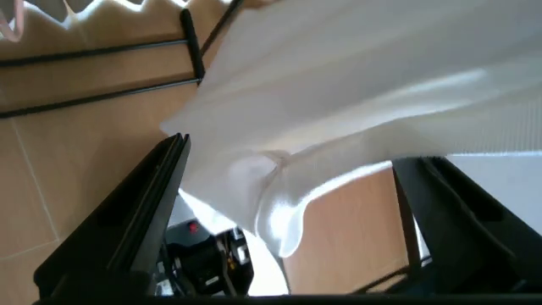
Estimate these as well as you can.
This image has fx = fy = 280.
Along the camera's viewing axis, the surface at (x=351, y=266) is 1.54 metres out.
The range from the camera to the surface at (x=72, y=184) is 1.00 metres.
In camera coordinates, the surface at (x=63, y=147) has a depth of 0.99 metres.
